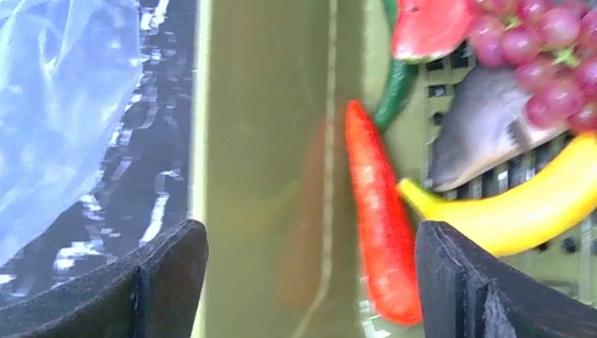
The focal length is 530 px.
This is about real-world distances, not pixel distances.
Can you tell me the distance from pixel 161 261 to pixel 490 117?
21.9 cm

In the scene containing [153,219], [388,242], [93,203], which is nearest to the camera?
[388,242]

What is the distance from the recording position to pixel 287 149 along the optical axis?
0.973 ft

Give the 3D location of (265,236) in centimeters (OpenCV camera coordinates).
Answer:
(-1.7, 3.5, 27.8)

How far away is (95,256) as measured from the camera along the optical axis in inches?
20.74

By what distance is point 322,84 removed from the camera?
327 mm

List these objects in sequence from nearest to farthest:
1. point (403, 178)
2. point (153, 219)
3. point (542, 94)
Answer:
point (542, 94) < point (403, 178) < point (153, 219)

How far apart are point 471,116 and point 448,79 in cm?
5.6

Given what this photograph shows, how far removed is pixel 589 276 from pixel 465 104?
4.75 inches

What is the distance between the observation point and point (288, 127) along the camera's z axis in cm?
29.9

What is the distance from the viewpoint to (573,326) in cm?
6.8

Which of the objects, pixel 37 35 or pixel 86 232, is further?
pixel 37 35

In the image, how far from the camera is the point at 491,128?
279 mm

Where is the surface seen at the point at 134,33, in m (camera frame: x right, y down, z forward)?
(-0.154, -0.129, 0.514)

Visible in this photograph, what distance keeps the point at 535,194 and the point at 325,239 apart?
0.123 m

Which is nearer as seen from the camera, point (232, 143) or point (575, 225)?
point (232, 143)

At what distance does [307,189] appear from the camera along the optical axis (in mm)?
311

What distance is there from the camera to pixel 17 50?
0.607m

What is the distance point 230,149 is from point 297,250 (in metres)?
0.076

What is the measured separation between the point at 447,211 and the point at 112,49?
1.240 feet

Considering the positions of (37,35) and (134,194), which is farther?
(37,35)

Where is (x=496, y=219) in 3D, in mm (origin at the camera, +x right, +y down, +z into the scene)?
(107, 27, 279)

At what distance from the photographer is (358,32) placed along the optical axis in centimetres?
35.5
